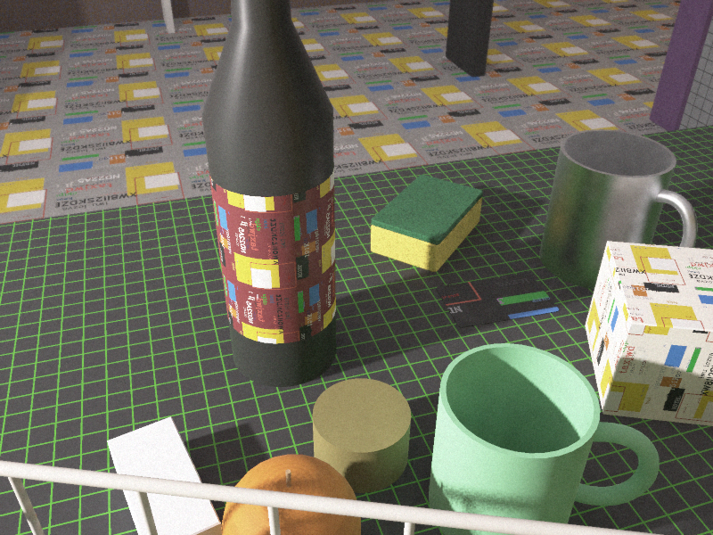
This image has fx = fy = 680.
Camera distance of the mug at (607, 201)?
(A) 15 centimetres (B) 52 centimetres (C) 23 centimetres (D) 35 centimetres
(B) 52 centimetres
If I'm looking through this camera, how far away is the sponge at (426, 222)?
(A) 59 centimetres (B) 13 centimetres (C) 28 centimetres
(A) 59 centimetres
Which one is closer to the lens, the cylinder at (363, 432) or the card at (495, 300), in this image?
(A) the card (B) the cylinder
(B) the cylinder
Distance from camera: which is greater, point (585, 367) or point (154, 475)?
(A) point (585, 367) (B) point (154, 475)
(A) point (585, 367)
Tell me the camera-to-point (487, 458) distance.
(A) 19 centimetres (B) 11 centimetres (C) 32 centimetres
(C) 32 centimetres
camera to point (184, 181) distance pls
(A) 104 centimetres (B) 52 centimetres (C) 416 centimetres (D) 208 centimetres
(D) 208 centimetres
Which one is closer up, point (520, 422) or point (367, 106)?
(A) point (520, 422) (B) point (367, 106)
(A) point (520, 422)
